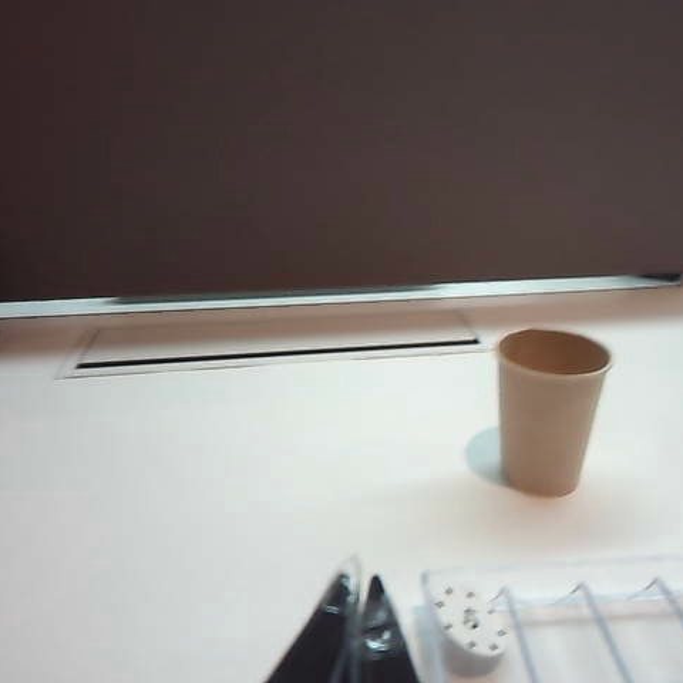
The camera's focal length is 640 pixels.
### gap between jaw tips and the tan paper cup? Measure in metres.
Estimated at 0.312m.

